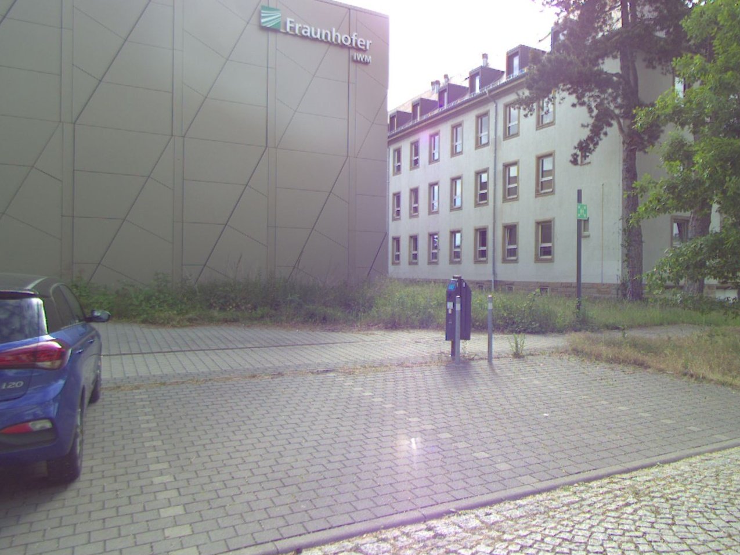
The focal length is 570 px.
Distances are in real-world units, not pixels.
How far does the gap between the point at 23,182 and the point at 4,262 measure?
81.2 inches

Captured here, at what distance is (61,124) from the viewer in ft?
53.4

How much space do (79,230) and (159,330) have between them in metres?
6.10

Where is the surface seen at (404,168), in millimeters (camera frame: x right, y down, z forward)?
(2748, -8144, 44447)

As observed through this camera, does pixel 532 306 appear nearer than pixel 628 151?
Yes

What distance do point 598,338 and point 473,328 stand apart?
3361 mm

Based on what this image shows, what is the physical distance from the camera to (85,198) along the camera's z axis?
16.6 m

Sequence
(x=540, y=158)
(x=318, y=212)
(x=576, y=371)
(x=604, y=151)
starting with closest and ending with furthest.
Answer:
(x=576, y=371), (x=318, y=212), (x=604, y=151), (x=540, y=158)

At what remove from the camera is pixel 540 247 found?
35002mm

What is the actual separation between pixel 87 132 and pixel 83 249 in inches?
122

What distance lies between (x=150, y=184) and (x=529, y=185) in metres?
20.4

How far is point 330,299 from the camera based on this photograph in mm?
14900

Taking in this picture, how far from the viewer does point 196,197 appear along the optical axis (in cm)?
1774

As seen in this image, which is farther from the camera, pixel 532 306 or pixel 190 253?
pixel 190 253

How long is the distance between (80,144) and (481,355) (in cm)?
1277

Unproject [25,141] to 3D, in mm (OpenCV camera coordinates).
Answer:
(-8933, -3427, 15991)

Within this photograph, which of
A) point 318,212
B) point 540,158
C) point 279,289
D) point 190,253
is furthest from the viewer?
point 540,158

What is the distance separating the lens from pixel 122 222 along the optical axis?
666 inches

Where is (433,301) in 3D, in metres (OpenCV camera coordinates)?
(1.76, 0.62, 15.48)

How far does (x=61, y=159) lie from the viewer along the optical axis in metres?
16.3

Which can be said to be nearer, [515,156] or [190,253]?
[190,253]

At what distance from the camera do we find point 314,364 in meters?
8.80

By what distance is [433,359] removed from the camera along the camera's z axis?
9.47 metres
